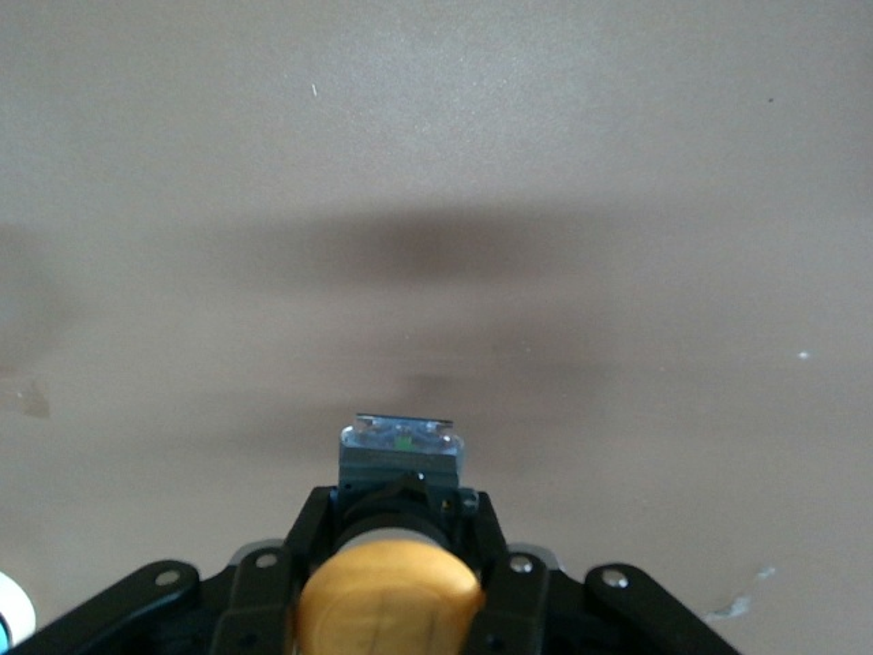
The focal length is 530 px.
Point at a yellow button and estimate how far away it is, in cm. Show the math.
Location: (383, 597)
Endpoints: (300, 597), (483, 597)
Apparent span = 483 - 300 = 183 px
Actual span ~ 3.7 cm
Depth = focal length * actual span / apparent span = 530 * 3.7 / 183 = 10.7 cm
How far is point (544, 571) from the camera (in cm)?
11.5
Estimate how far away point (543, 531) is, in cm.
25.4
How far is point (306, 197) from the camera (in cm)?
21.3
